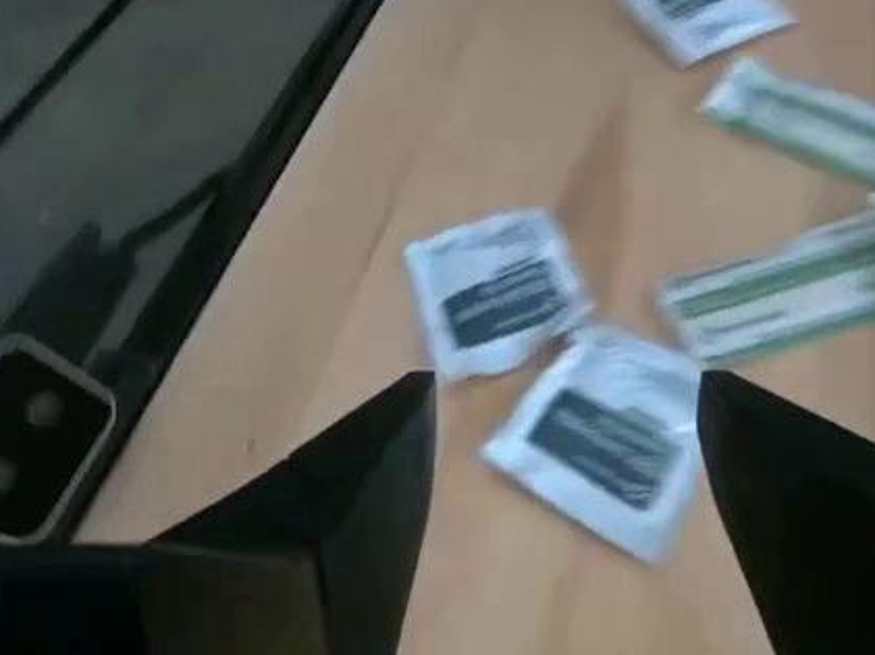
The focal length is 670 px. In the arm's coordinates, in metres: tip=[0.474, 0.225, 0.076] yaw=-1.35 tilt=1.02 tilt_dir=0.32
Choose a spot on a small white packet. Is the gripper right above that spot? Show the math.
Small white packet: at (595, 443)
Where the gripper would land: (605, 536)
Error right in the image ≈ -0.001 m
Error up in the image ≈ 0.025 m
Image right, in the arm's axes = (cos(yaw), sin(yaw)) = (cos(-1.35), sin(-1.35)) = (0.219, -0.976)
Image up, in the arm's axes = (-sin(yaw), cos(yaw)) = (0.976, 0.219)
Move = error right × image right + error up × image up = -0.001 × (0.219, -0.976) + 0.025 × (0.976, 0.219) = (0.024, 0.006) m
Target = tip + move = (0.474, 0.225) + (0.024, 0.006) = (0.498, 0.231) m
Distance to move = √(0.024² + 0.006²) = 0.025 m
Lined up (within 0.02 m)? 0.025 ≥ 0.02, so no
